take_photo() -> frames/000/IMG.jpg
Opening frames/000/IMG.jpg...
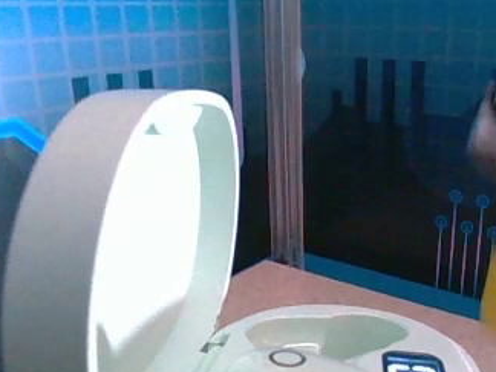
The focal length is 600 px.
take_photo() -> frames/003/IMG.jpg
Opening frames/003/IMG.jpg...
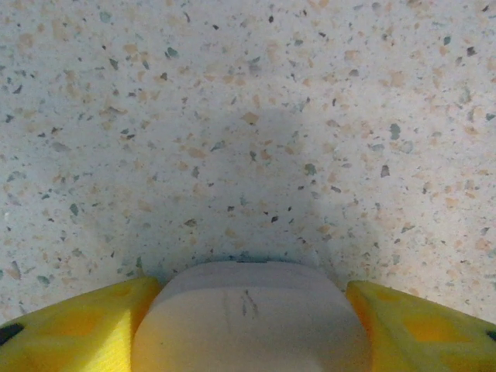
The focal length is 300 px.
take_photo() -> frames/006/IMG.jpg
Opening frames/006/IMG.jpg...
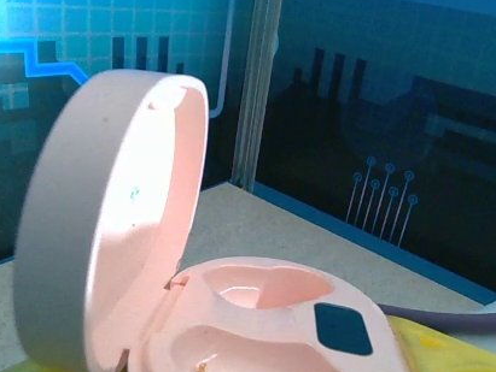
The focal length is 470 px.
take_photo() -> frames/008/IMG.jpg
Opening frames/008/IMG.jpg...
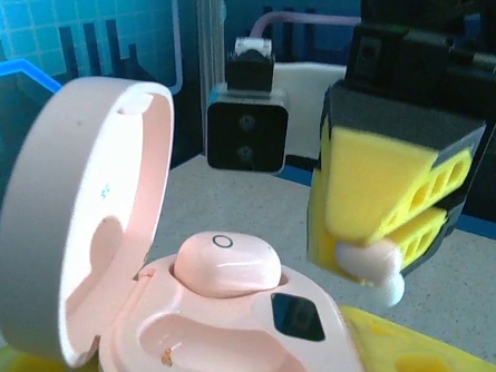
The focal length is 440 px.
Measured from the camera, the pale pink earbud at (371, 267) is 13.6 cm away.
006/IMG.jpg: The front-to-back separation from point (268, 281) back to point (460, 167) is 63.8 cm.
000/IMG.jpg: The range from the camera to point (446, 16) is 70.4 cm.
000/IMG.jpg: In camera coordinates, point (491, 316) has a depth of 25.5 cm.
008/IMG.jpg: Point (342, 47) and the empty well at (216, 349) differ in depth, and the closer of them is the empty well at (216, 349).
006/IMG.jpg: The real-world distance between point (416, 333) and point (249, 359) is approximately 3.1 cm.
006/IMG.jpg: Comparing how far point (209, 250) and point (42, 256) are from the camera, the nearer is point (42, 256).
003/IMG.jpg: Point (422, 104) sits 8.6 cm from the camera.
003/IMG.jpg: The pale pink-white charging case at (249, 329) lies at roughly 6.7 cm from the camera.
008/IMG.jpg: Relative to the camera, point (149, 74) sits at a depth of 77.9 cm.
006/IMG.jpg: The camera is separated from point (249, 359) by 7.5 cm.
